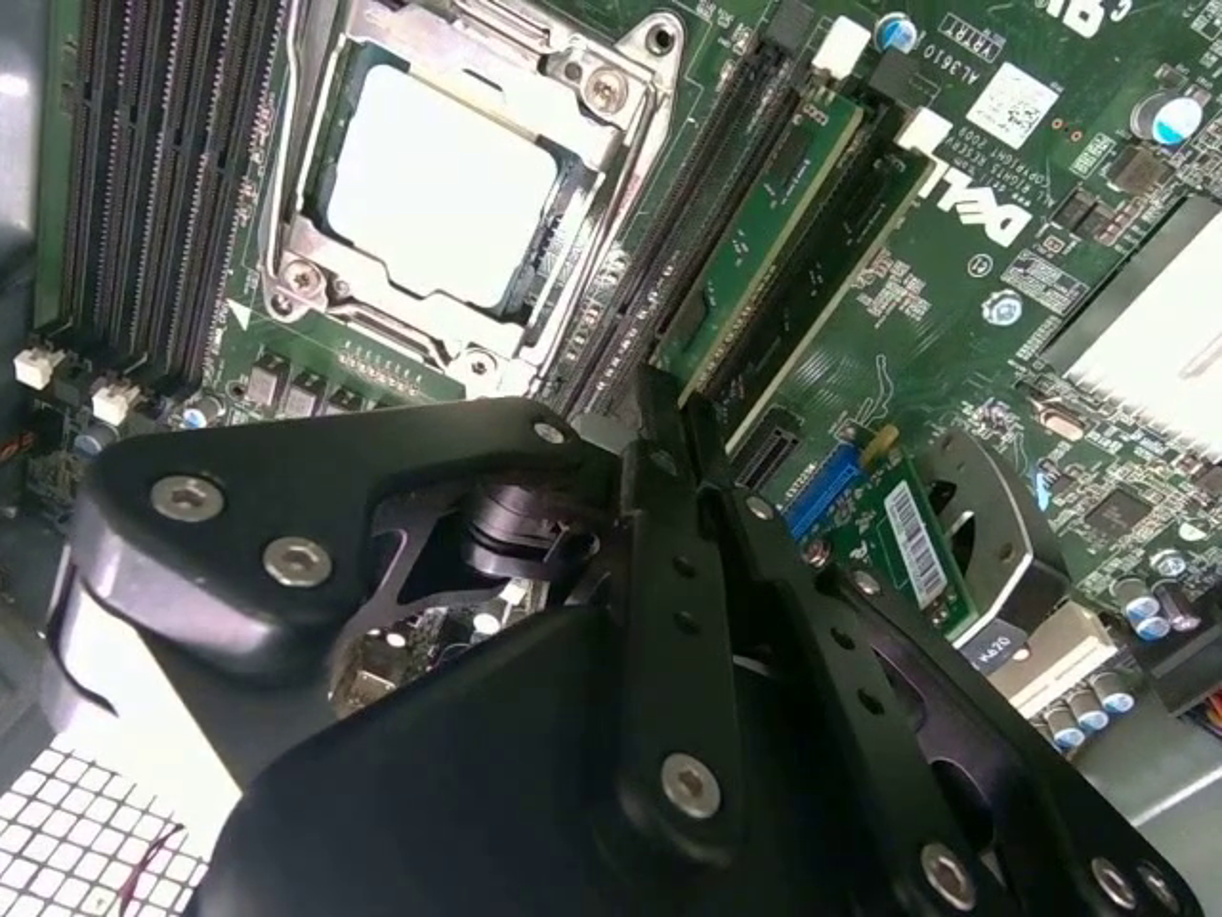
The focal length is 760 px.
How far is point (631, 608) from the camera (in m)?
0.08
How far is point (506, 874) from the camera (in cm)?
5.8
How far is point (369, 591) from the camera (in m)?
0.08
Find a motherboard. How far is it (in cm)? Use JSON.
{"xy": [913, 234], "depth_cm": 16.2}
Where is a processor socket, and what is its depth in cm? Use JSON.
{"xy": [485, 138], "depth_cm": 15.5}
